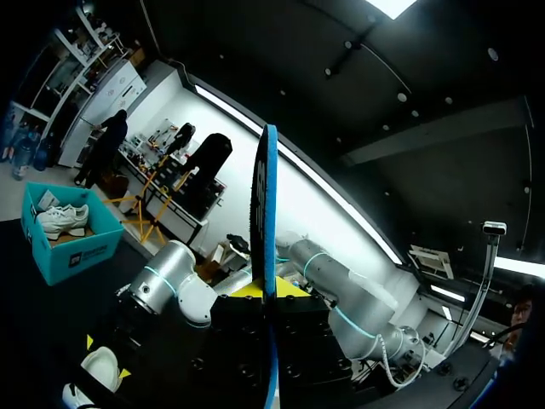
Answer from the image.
From the lens, the point at x=154, y=126 is about 2.76 meters away.
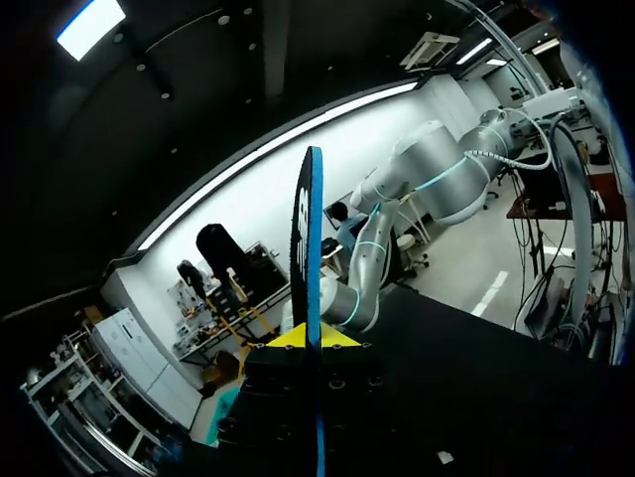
From the lens, the point at x=345, y=84 is about 2.85 meters away.
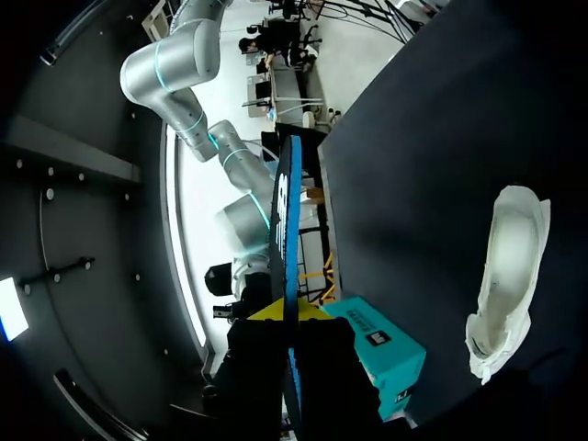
From the lens, the point at x=292, y=234 is about 0.09 meters away.
